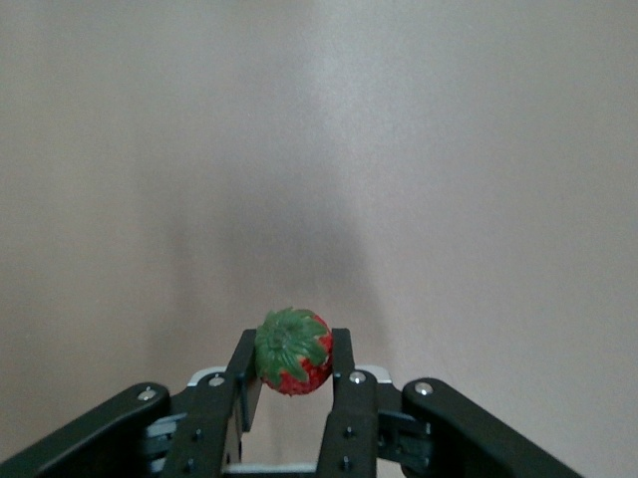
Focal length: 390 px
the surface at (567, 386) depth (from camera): 20.5 centimetres.
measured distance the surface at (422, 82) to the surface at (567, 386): 20.9 centimetres.
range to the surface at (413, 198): 24.3 centimetres.
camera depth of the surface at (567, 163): 24.0 centimetres.
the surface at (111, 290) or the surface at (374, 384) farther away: The surface at (111, 290).
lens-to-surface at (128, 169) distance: 26.7 centimetres.
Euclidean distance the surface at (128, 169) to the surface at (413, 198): 19.5 centimetres.
